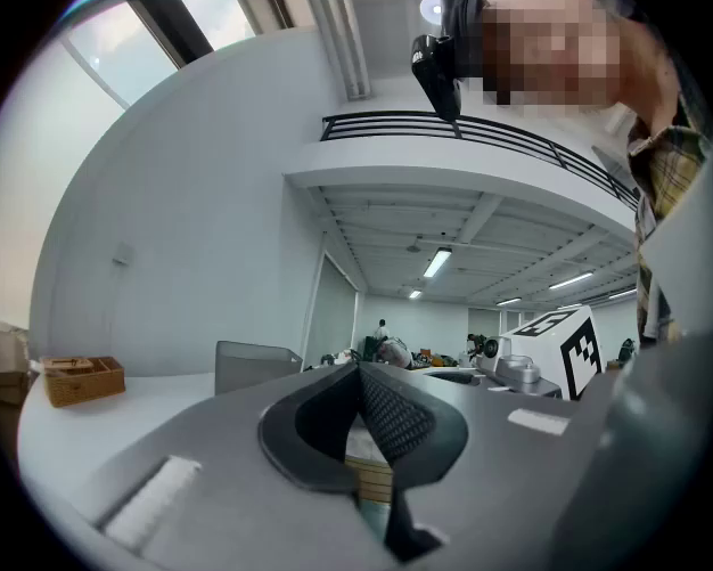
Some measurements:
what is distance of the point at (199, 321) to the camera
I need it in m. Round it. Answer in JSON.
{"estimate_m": 0.8}
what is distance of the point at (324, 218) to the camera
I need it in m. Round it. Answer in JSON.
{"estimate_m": 2.0}
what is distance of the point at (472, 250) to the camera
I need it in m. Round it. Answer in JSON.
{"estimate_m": 2.5}
